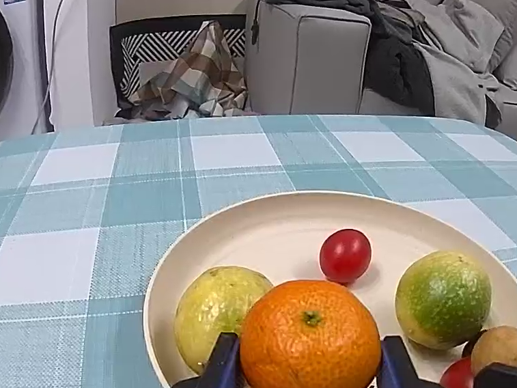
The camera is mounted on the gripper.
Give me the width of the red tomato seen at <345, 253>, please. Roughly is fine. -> about 31 mm
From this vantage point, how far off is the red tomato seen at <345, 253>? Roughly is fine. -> about 225 mm
